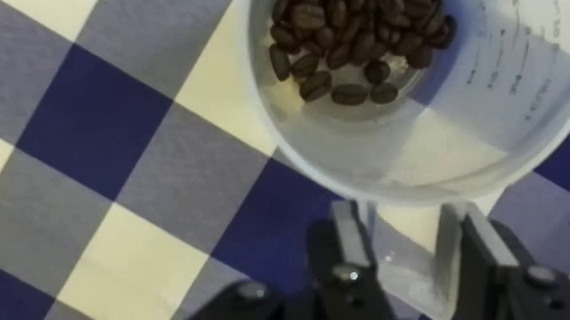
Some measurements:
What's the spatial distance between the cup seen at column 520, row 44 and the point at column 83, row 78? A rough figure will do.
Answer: 15 cm
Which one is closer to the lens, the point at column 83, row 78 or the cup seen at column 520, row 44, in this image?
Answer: the cup seen at column 520, row 44
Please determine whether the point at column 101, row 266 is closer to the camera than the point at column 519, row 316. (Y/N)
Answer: N
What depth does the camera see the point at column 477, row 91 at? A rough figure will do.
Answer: 21 cm
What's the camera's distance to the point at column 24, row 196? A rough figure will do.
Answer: 23 cm
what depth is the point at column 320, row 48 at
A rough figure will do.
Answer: 22 cm
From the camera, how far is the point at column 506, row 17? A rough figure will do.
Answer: 20 cm
